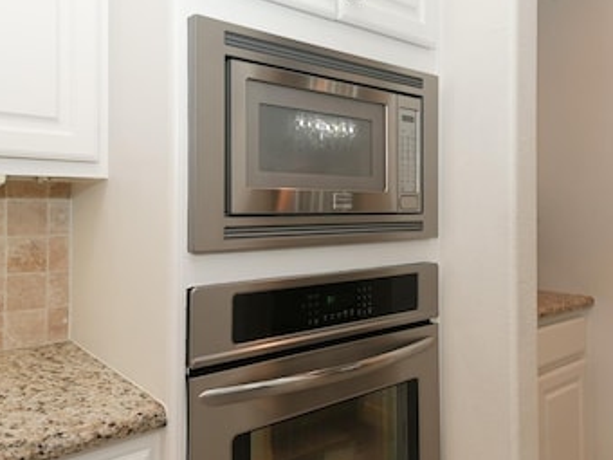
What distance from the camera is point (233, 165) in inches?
40.0

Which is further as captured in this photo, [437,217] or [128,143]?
[437,217]

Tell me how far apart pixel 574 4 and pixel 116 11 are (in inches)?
76.0

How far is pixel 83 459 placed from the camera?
0.91 meters

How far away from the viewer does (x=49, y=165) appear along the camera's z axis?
3.64ft

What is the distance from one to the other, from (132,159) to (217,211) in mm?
256

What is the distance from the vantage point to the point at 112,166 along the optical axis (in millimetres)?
1189

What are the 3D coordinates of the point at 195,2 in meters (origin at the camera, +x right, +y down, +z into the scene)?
(-0.21, -0.42, 1.00)

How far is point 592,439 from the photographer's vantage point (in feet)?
7.19

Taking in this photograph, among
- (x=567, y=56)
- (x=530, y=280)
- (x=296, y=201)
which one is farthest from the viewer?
(x=567, y=56)

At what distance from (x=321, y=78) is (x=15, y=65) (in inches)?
24.4

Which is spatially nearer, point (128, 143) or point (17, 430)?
point (17, 430)

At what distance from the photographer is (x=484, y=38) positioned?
52.7 inches

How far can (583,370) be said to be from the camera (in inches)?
84.7

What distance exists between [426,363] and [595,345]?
1.20 metres

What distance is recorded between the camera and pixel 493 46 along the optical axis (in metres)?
1.32

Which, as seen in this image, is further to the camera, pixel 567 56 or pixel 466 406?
pixel 567 56

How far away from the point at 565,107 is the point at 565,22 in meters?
0.36

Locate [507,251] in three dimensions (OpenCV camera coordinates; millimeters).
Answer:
(485, 54, 1289)

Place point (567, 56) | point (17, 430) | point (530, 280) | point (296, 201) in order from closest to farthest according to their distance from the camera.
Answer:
point (17, 430), point (296, 201), point (530, 280), point (567, 56)

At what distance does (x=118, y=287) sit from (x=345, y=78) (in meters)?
0.70

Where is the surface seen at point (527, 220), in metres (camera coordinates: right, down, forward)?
(0.54, -0.02, 1.30)

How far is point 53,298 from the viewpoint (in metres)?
1.42
